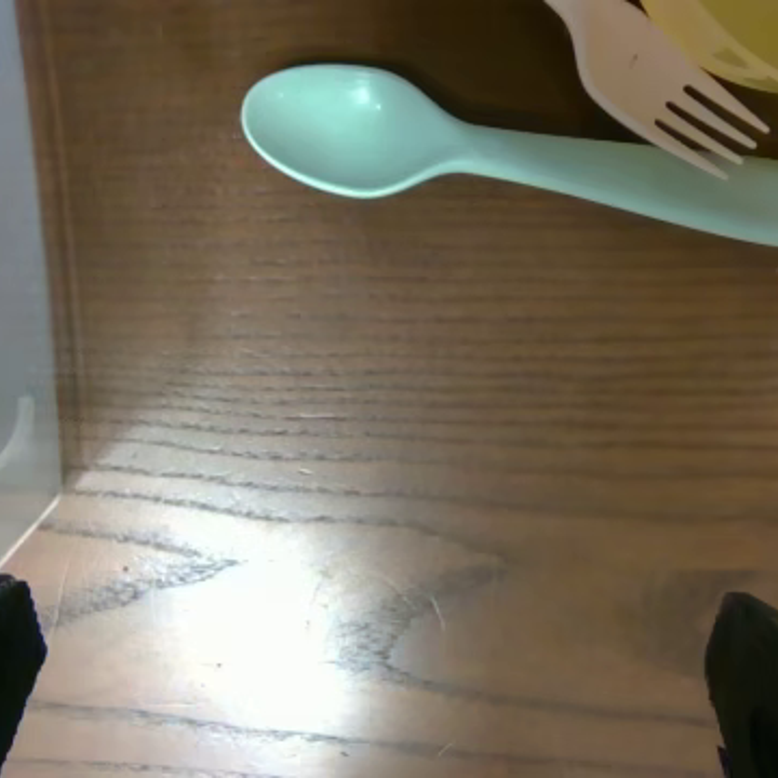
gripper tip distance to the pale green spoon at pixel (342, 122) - 13.7 cm.
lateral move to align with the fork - Right 7.2 cm.
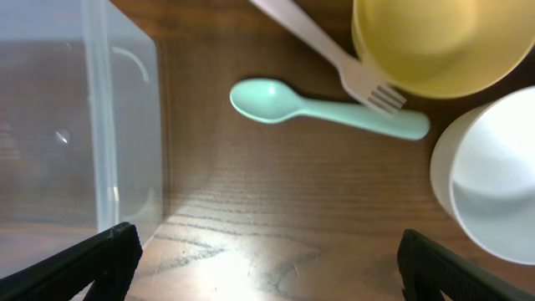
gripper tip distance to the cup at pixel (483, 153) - 22.0 cm.
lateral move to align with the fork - Right 8.2 cm.
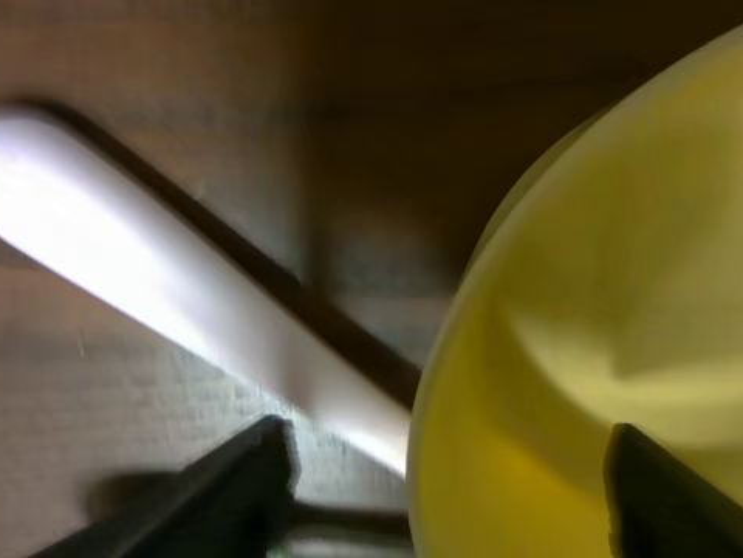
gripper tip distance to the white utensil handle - 8.8 cm.
